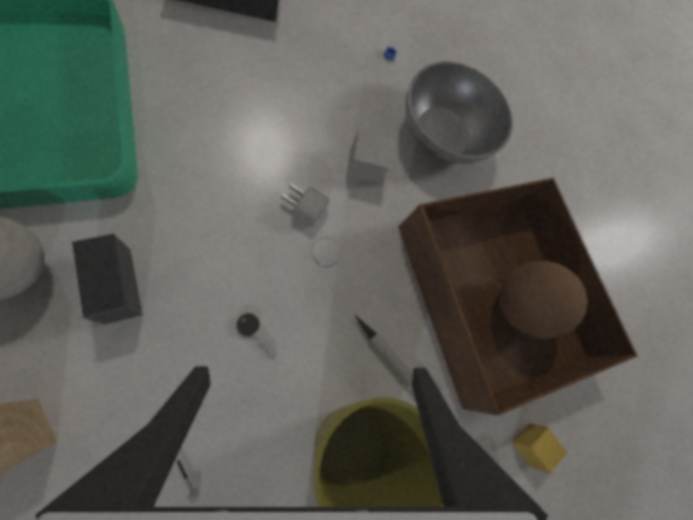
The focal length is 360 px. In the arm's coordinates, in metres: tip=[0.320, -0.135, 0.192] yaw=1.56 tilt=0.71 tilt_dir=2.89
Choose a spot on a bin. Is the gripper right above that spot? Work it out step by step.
Bin: at (477, 274)
Going straight down, the gripper lands at: (287, 373)
Error right in the image ≈ 0.176 m
Error up in the image ≈ 0.091 m
Image right, in the arm's axes = (cos(yaw), sin(yaw)) = (cos(1.56), sin(1.56)) = (0.011, 1.000)
Image up, in the arm's axes = (-sin(yaw), cos(yaw)) = (-1.000, 0.011)
Move = error right × image right + error up × image up = 0.176 × (0.011, 1.000) + 0.091 × (-1.000, 0.011) = (-0.089, 0.177) m
Goal = tip + move = (0.320, -0.135) + (-0.089, 0.177) = (0.231, 0.042) m
Distance to move = √((-0.089)² + 0.177²) = 0.198 m
Lined up (within 0.02 m)? 0.198 ≥ 0.02, so no
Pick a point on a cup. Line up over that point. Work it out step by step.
Cup: at (373, 458)
Going straight down, the gripper lands at: (287, 373)
Error right in the image ≈ 0.068 m
Error up in the image ≈ -0.062 m
Image right, in the arm's axes = (cos(yaw), sin(yaw)) = (cos(1.56), sin(1.56)) = (0.011, 1.000)
Image up, in the arm's axes = (-sin(yaw), cos(yaw)) = (-1.000, 0.011)
Move = error right × image right + error up × image up = 0.068 × (0.011, 1.000) + (-0.062) × (-1.000, 0.011) = (0.063, 0.067) m
Goal = tip + move = (0.320, -0.135) + (0.063, 0.067) = (0.383, -0.068) m
Distance to move = √(0.063² + 0.067²) = 0.092 m
Already lined up (within 0.02 m)? 0.092 ≥ 0.02, so no
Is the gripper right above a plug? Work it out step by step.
Plug: at (307, 204)
Going straight down, the gripper lands at: (287, 373)
Error right in the image ≈ 0.008 m
Error up in the image ≈ 0.139 m
Image right, in the arm's axes = (cos(yaw), sin(yaw)) = (cos(1.56), sin(1.56)) = (0.011, 1.000)
Image up, in the arm's axes = (-sin(yaw), cos(yaw)) = (-1.000, 0.011)
Move = error right × image right + error up × image up = 0.008 × (0.011, 1.000) + 0.139 × (-1.000, 0.011) = (-0.139, 0.010) m
Goal = tip + move = (0.320, -0.135) + (-0.139, 0.010) = (0.181, -0.125) m
Distance to move = √((-0.139)² + 0.010²) = 0.139 m
Lined up (within 0.02 m)? 0.139 ≥ 0.02, so no
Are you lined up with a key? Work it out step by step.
Key: at (254, 330)
Going straight down, the gripper lands at: (287, 373)
Error right in the image ≈ -0.028 m
Error up in the image ≈ 0.033 m
Image right, in the arm's axes = (cos(yaw), sin(yaw)) = (cos(1.56), sin(1.56)) = (0.011, 1.000)
Image up, in the arm's axes = (-sin(yaw), cos(yaw)) = (-1.000, 0.011)
Move = error right × image right + error up × image up = -0.028 × (0.011, 1.000) + 0.033 × (-1.000, 0.011) = (-0.033, -0.028) m
Goal = tip + move = (0.320, -0.135) + (-0.033, -0.028) = (0.287, -0.163) m
Distance to move = √((-0.033)² + (-0.028)²) = 0.043 m
Lined up (within 0.02 m)? 0.043 ≥ 0.02, so no
